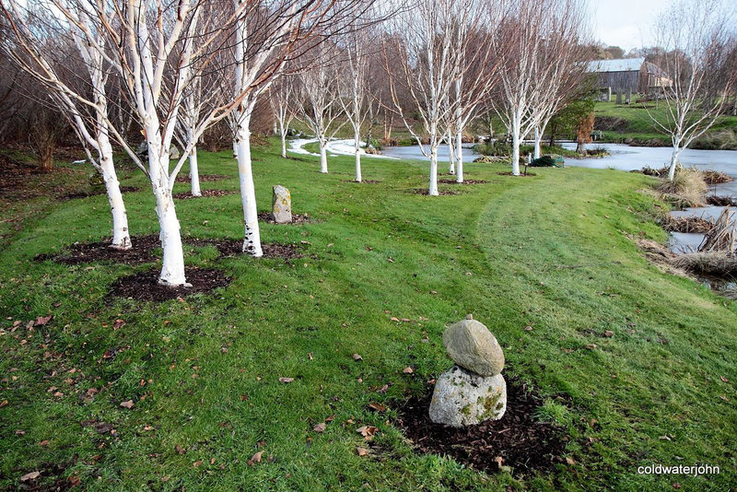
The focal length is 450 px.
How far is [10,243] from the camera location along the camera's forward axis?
374 inches

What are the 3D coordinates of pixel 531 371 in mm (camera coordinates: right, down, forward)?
(1953, 1511, 5398)

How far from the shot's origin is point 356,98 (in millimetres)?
19234

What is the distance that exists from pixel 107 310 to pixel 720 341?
8503 millimetres

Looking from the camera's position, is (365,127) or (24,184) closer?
(24,184)

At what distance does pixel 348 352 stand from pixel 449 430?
5.72 ft

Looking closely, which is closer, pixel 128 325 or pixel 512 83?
pixel 128 325

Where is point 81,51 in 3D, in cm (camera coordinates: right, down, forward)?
(-499, -339, 782)

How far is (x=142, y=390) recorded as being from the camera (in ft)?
15.8

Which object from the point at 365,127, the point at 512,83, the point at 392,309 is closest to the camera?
the point at 392,309

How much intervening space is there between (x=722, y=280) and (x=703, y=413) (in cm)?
699

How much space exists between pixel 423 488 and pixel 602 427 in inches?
79.6

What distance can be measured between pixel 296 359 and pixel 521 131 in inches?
1240

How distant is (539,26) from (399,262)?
15919 mm

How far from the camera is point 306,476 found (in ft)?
12.4

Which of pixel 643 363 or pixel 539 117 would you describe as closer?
pixel 643 363

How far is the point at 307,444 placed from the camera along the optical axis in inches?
164

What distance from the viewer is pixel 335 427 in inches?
173

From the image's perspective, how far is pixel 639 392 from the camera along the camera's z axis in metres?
5.05

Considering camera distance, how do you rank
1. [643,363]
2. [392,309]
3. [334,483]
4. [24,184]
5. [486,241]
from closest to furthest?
[334,483] < [643,363] < [392,309] < [486,241] < [24,184]

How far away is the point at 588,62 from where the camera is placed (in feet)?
94.9

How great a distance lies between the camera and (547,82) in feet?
74.9

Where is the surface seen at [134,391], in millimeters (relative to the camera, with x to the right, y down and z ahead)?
(-2497, 1551, 4805)
